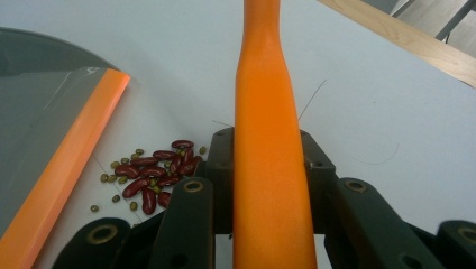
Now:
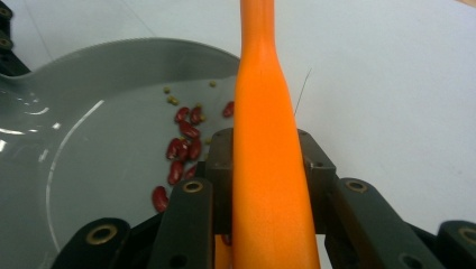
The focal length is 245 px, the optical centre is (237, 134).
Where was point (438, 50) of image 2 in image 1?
[295, 52]
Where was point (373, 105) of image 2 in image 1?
[220, 106]
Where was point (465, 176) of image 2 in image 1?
hidden
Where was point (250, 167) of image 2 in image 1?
moved
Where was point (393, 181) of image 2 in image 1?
hidden
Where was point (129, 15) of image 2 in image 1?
out of view
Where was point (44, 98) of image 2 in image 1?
out of view
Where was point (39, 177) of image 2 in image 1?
out of view
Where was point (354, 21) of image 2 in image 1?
[227, 21]
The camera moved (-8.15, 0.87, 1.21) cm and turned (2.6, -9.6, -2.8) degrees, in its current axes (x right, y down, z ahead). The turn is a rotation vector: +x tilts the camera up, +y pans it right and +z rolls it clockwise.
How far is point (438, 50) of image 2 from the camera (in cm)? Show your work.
Match in image 1: (295, 52)
Lens distortion: small
Corrected for the turn = (295, 52) rotated by (-2.6, 9.6, 2.8) degrees = (343, 64)
Parallax in x = 343 − 438 = -95 px
Pixels from centre = 343 − 237 = 106 px
Depth = (focal length × move right − pixels from centre × move ahead) ÷ parallax = (245 × (-8.15) − 106 × 1.21) ÷ (-95) = (-1996.75 − 128.26) ÷ (-95) = -2125.01 ÷ (-95) = 22.4 cm
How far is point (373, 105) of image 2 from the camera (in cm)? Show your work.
Match in image 1: (220, 106)
Lens distortion: small
Corrected for the turn = (220, 106) rotated by (-2.6, 9.6, 2.8) degrees = (262, 117)
Parallax in x = 262 − 373 = -111 px
Pixels from centre = 262 − 237 = 25 px
Depth = (focal length × move right − pixels from centre × move ahead) ÷ parallax = (245 × (-8.15) − 25 × 1.21) ÷ (-111) = (-1996.75 − 30.25) ÷ (-111) = -2027 ÷ (-111) = 18.3 cm
